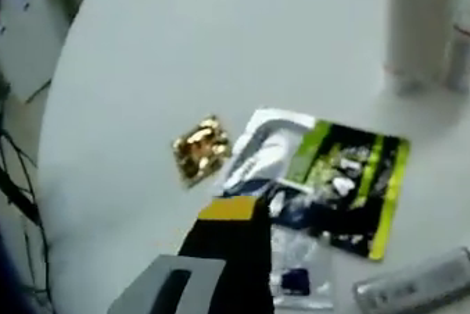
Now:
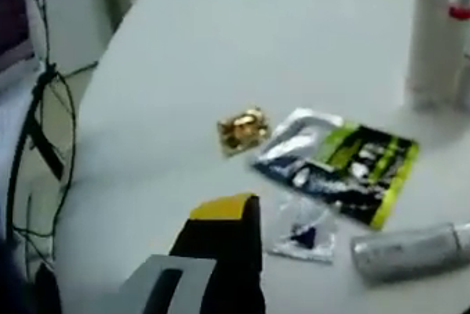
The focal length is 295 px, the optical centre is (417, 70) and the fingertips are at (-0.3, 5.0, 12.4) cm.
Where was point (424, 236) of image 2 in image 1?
[436, 265]
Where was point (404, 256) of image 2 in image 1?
[416, 295]
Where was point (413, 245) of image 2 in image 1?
[426, 279]
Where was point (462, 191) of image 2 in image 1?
[464, 196]
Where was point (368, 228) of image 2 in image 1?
[366, 261]
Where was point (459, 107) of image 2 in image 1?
[449, 88]
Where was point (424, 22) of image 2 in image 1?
out of view
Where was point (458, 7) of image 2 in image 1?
out of view
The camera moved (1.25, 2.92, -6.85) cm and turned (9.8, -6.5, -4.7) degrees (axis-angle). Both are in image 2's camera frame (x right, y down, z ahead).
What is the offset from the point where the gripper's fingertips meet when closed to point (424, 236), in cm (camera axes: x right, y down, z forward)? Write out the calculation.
Match in image 1: (436, 265)
Lens distortion: too large to triangulate
Estimated depth ≈ 20.2 cm
Right of the camera ≈ 0.5 cm
Down from the camera ≈ 12.8 cm
From the fingertips = (right, down, depth) − fingertips = (0.5, 12.8, 20.2) − (-0.3, 5.0, 12.4) = (0.8, 7.8, 7.8) cm
Between the fingers? no
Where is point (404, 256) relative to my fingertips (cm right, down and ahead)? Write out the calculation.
Match in image 1: (416, 295)
Lens distortion: too large to triangulate
Estimated depth ≈ 18.9 cm
Right of the camera ≈ -1.0 cm
Down from the camera ≈ 13.9 cm
From the fingertips = (right, down, depth) − fingertips = (-1.0, 13.9, 18.9) − (-0.3, 5.0, 12.4) = (-0.7, 8.9, 6.5) cm
Between the fingers? no
